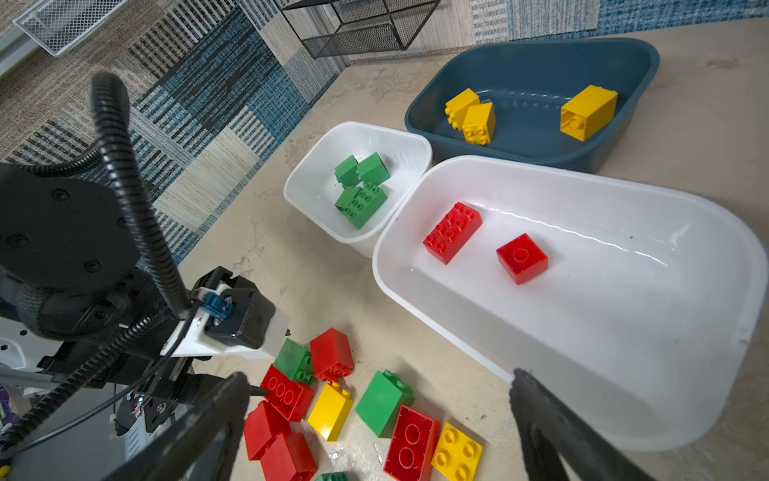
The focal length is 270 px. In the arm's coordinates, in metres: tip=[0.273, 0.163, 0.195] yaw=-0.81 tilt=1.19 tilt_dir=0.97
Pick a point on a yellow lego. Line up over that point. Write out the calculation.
Yellow lego: pixel (588, 111)
Where the gripper would land: (478, 434)
Error right in the picture ≈ 0.180 m
Error up in the picture ≈ 0.251 m
Picture right, in the arm's axes = (cos(yaw), sin(yaw)) = (cos(-0.81), sin(-0.81)) = (0.689, -0.724)
Picture up, in the arm's axes = (-sin(yaw), cos(yaw)) = (0.724, 0.689)
Move = error right × picture right + error up × picture up = 0.180 × (0.689, -0.724) + 0.251 × (0.724, 0.689) = (0.306, 0.043) m
Target = tip + move = (0.273, 0.163) + (0.306, 0.043) = (0.579, 0.206) m
Distance to move = √(0.306² + 0.043²) = 0.309 m
Lined up already (within 0.02 m)? 0.309 ≥ 0.02, so no
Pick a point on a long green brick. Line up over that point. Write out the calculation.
Long green brick: pixel (388, 395)
Where the gripper would land: (478, 434)
Error right in the picture ≈ -0.067 m
Error up in the picture ≈ 0.028 m
Picture right, in the arm's axes = (cos(yaw), sin(yaw)) = (cos(-0.81), sin(-0.81)) = (0.689, -0.724)
Picture up, in the arm's axes = (-sin(yaw), cos(yaw)) = (0.724, 0.689)
Move = error right × picture right + error up × picture up = -0.067 × (0.689, -0.724) + 0.028 × (0.724, 0.689) = (-0.026, 0.068) m
Target = tip + move = (0.273, 0.163) + (-0.026, 0.068) = (0.247, 0.231) m
Distance to move = √((-0.026)² + 0.068²) = 0.073 m
Lined up already (within 0.02 m)? 0.073 ≥ 0.02, so no
